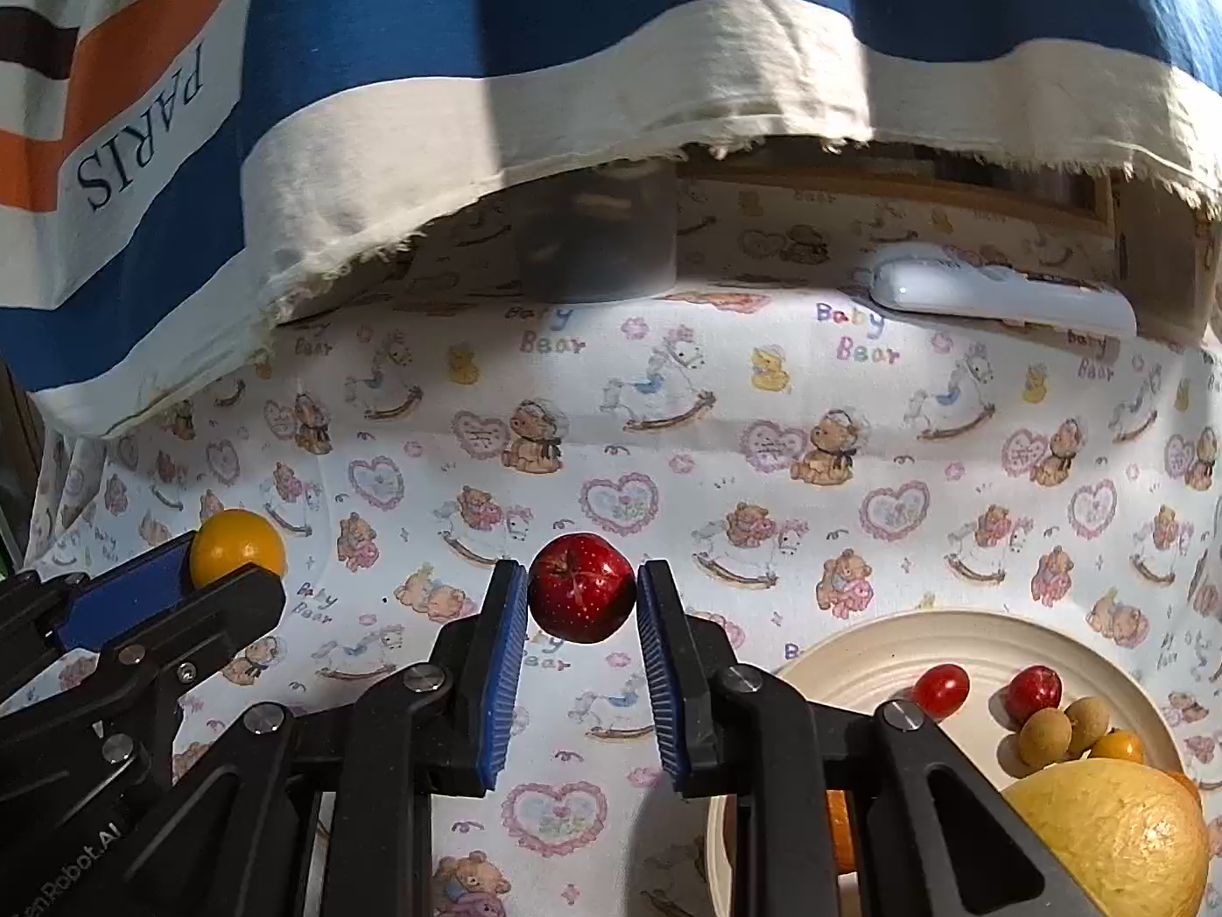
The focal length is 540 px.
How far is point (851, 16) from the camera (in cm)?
12.2
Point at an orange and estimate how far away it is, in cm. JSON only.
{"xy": [238, 545], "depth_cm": 11.8}
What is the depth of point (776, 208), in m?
0.293
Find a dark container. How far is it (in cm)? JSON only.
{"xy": [595, 241], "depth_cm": 22.0}
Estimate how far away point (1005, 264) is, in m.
0.247
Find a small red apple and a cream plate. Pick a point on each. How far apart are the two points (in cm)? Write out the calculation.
Small red apple: pixel (582, 587), depth ≈ 11.8 cm
Cream plate: pixel (853, 657), depth ≈ 18.0 cm
Difference across the image ≈ 12.0 cm
Depth difference = 18.0 − 11.8 = 6.2 cm
Total distance = √(difference across the image² + depth difference²) = √(12.0² + 6.2²) = 13.5 cm
